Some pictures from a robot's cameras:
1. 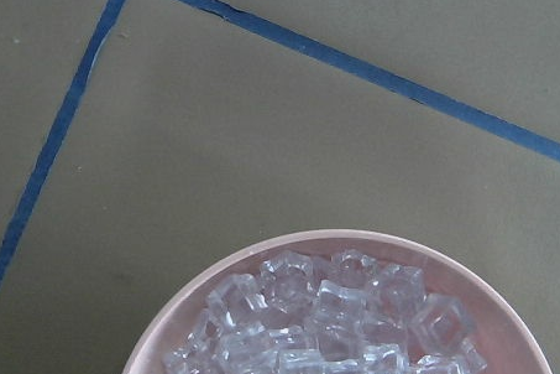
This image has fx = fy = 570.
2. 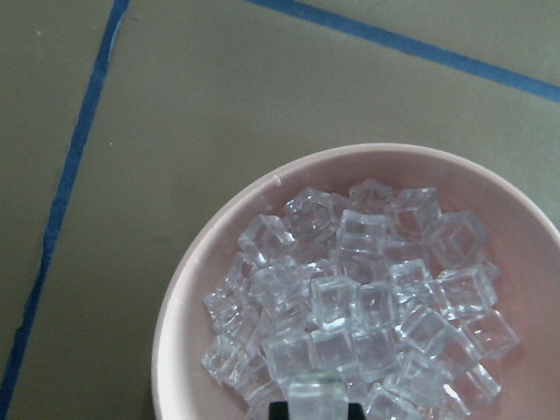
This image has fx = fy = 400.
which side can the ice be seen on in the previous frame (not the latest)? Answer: right
